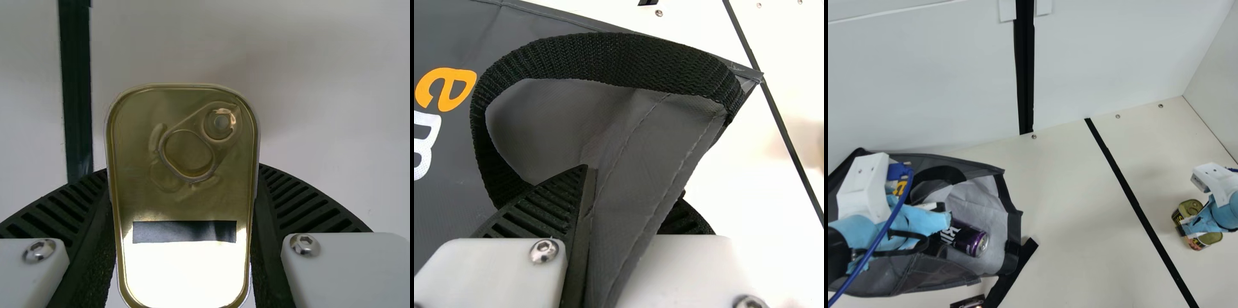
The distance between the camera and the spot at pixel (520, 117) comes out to 23cm.
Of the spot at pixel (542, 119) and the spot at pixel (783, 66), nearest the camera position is the spot at pixel (542, 119).
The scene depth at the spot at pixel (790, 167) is 46cm.
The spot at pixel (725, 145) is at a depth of 42cm.
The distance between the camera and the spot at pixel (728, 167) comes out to 42cm.
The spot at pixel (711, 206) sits 39cm from the camera.
